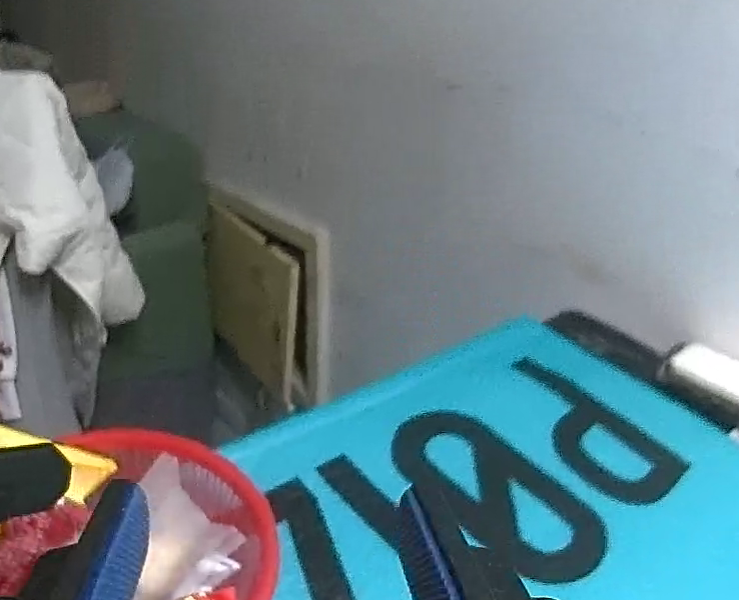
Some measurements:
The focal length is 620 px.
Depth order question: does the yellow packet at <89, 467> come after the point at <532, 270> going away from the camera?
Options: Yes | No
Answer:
No
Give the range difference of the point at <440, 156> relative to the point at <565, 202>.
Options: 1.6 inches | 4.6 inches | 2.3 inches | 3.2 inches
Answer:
4.6 inches
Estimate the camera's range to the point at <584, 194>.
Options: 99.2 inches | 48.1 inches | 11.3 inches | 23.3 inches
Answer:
23.3 inches
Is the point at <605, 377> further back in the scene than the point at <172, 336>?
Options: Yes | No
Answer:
No
